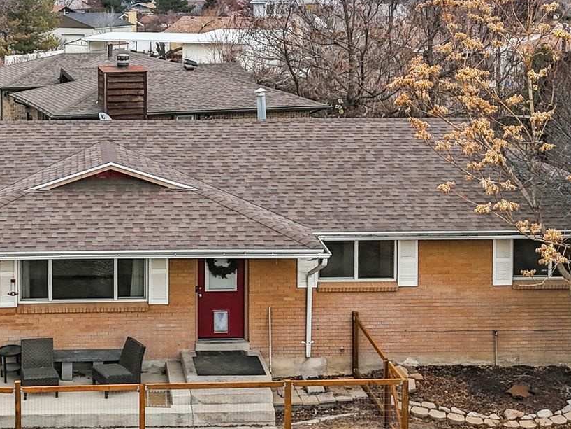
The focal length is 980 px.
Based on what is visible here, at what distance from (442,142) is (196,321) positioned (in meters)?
5.28

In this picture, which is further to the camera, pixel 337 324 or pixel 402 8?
pixel 402 8

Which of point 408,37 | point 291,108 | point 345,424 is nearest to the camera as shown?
point 345,424

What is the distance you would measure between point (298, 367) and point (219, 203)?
3.23 meters

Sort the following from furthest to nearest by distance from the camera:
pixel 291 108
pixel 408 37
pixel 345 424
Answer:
pixel 408 37 > pixel 291 108 > pixel 345 424

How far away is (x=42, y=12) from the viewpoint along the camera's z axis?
231ft

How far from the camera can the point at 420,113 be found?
29.2 meters

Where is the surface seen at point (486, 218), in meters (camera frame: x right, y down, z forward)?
(3.46, 0.06, 17.93)

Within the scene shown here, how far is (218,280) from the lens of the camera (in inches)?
676

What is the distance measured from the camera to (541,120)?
56.1ft

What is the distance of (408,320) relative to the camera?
1802cm

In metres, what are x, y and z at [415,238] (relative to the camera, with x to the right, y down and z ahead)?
(2.22, 0.41, 17.63)

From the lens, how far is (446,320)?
18.2m

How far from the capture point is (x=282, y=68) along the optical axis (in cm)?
4266

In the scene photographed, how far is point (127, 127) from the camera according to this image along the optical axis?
65.3 ft

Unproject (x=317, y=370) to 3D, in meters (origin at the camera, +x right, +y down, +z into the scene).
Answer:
(0.53, 2.73, 17.64)

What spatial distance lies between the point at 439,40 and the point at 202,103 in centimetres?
1374

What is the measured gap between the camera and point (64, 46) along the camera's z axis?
71.5 metres

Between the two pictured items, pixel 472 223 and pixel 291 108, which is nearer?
pixel 472 223

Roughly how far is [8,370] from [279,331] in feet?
15.6

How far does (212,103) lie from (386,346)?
1469 cm

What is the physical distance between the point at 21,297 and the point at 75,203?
1.84m

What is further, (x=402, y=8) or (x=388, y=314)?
(x=402, y=8)
